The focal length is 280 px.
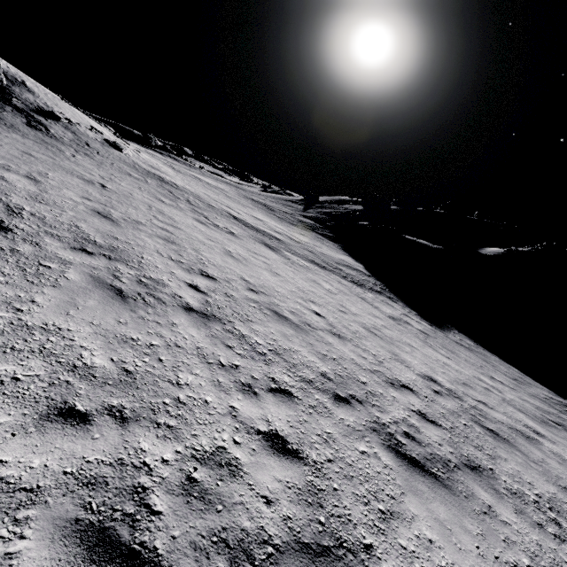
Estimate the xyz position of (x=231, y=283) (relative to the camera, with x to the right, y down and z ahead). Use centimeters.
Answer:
(-148, -1, 808)

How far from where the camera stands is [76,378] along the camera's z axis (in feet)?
10.2

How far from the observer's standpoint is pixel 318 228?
37469mm

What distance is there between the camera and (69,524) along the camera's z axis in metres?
2.04

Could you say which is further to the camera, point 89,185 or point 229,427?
point 89,185

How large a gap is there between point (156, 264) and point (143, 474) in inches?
201

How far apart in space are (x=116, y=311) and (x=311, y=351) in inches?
158

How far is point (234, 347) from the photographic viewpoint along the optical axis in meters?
5.16

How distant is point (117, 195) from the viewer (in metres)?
10.9

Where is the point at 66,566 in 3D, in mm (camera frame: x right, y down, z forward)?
(-1424, 1854, 1856)

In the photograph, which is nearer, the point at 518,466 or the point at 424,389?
the point at 518,466

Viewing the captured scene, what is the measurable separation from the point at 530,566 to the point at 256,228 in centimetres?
1978

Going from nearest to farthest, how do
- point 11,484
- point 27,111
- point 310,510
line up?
point 11,484 < point 310,510 < point 27,111

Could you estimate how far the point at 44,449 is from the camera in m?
2.38

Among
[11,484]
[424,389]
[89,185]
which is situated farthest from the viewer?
[89,185]

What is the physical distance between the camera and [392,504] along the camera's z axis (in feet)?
11.8

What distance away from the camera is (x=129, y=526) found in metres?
2.19

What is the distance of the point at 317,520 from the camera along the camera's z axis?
295 centimetres

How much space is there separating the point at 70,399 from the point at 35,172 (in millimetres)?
9352

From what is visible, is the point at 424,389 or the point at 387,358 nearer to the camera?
the point at 424,389

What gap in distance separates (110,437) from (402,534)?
340cm

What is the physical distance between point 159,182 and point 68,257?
15.2 m

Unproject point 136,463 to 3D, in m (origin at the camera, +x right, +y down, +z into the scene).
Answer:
(-1.36, 1.67, 2.62)
